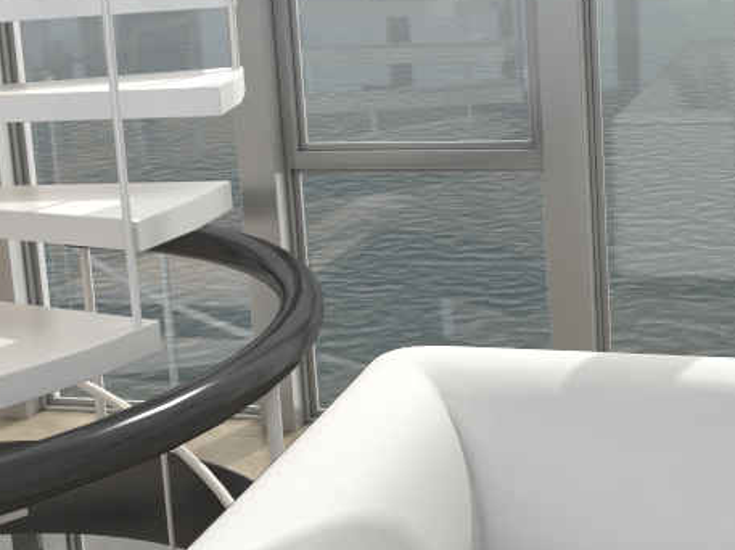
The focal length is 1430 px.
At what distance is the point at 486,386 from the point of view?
101 inches

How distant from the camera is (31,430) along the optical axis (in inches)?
180

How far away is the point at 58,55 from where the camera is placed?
4418 mm

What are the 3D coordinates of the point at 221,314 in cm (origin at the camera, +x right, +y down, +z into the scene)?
(-45, 12, 447)

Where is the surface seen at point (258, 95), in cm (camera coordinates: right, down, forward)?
(-32, -52, 411)

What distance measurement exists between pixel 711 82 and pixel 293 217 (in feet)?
4.25

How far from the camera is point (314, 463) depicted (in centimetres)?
222

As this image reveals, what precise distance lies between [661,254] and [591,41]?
0.63 m

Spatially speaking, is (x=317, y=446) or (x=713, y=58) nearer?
(x=317, y=446)

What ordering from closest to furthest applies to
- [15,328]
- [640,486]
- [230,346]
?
1. [640,486]
2. [15,328]
3. [230,346]

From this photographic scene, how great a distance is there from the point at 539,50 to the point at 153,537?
6.14 feet

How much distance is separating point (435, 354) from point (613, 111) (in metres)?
1.47

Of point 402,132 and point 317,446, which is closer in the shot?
point 317,446

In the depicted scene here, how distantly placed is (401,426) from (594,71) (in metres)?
1.79

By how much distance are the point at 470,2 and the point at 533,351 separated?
5.17ft

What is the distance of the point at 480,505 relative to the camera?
8.39 ft

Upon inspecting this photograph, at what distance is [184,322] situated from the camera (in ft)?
14.8

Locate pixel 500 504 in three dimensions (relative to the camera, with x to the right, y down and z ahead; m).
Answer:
(0.24, 0.40, 2.54)

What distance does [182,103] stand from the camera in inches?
116

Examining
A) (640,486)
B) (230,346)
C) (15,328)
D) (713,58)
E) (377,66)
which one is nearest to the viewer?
(640,486)

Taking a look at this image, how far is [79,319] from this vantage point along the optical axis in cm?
279

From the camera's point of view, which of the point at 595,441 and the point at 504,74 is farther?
the point at 504,74

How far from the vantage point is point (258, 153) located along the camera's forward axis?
4.16 metres
